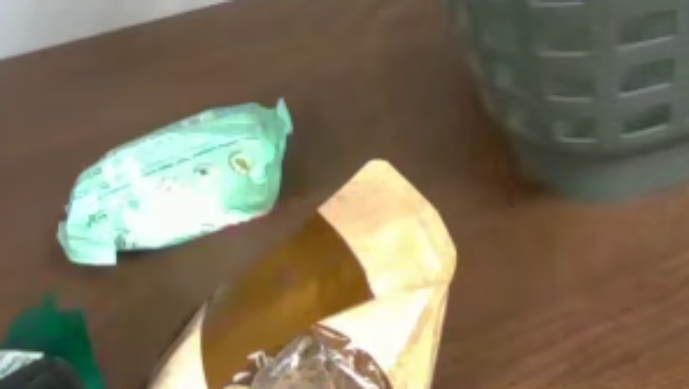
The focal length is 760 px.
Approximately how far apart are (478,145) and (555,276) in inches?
4.04

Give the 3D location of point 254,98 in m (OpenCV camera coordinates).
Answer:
(-0.054, -0.060, 0.487)

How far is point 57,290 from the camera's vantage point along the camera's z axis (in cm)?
39.7

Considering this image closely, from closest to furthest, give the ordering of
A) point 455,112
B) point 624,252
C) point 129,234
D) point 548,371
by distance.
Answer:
point 548,371 → point 624,252 → point 129,234 → point 455,112

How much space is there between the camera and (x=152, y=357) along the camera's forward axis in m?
0.345

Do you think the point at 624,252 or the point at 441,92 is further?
the point at 441,92

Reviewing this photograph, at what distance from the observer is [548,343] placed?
290 millimetres

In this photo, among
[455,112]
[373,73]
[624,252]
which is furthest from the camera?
[373,73]

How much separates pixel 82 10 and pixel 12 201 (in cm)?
20.5

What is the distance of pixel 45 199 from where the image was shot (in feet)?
1.511

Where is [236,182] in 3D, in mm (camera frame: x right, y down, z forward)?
(-51, -6, 388)

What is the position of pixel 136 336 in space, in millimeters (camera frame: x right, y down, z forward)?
(-88, 61, 357)

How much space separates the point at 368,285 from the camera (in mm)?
252

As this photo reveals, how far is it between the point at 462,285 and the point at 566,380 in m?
0.066

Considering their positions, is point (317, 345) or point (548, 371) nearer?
point (317, 345)

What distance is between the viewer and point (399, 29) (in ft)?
1.678

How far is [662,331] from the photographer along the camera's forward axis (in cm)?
27.8

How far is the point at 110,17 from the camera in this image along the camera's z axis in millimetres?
618

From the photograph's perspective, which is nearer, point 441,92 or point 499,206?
point 499,206

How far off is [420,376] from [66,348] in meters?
0.168

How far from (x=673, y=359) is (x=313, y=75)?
11.75 inches

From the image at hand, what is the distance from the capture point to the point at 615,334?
0.932 ft

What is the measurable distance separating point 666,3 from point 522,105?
8.0 centimetres
